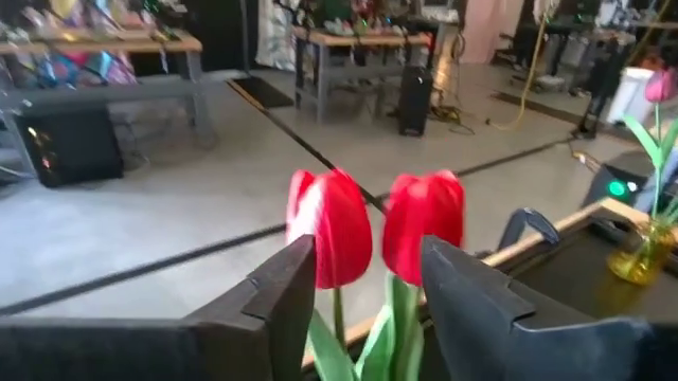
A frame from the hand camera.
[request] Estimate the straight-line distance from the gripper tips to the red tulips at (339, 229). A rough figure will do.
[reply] 3 cm
